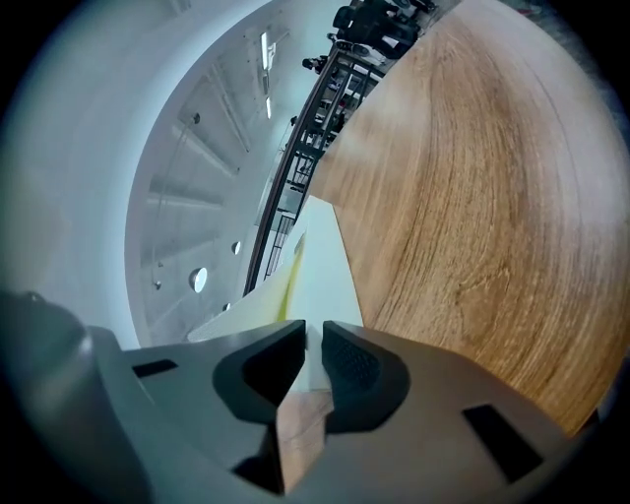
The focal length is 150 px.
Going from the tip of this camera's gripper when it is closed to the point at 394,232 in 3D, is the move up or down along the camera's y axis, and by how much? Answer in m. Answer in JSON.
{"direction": "up", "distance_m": 0.068}

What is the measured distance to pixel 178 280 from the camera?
3.497 metres

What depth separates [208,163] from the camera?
11.881 ft

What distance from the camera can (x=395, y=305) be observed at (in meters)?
0.109

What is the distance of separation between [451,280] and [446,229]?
1.37 inches

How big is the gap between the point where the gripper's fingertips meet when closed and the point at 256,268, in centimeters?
105.1

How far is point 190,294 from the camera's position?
4.152m

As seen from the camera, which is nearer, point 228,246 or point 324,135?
point 324,135

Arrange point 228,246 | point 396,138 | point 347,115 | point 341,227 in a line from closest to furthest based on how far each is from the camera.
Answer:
1. point 396,138
2. point 341,227
3. point 347,115
4. point 228,246

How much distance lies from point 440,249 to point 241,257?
22.846 feet

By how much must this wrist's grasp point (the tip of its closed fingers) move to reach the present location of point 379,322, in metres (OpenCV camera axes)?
(0.064, 0.013, 0.011)

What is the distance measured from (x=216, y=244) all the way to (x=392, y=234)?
22.226 feet

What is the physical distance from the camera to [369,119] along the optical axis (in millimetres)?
255

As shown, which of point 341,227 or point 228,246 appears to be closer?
point 341,227

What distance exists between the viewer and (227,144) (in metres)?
3.980

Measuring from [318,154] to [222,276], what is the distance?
6.677 metres

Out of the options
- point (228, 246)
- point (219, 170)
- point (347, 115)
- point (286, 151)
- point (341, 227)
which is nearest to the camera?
point (341, 227)

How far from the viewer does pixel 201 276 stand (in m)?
2.536

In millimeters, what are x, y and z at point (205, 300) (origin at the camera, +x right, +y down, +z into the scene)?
(-4524, 2166, 5097)

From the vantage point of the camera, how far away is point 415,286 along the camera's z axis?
9.6 centimetres

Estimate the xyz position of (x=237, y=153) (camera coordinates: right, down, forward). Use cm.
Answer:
(-303.2, -371.6, 483.2)

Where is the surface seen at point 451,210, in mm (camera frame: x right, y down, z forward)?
(95, -27, 81)

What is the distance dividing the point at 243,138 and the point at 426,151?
21.245ft

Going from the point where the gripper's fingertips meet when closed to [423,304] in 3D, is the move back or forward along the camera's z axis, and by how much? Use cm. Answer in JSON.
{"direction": "back", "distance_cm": 2.1}

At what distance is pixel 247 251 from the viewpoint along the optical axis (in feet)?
20.312

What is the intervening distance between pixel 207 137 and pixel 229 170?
2.024 meters

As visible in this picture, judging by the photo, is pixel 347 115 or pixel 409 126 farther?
pixel 347 115
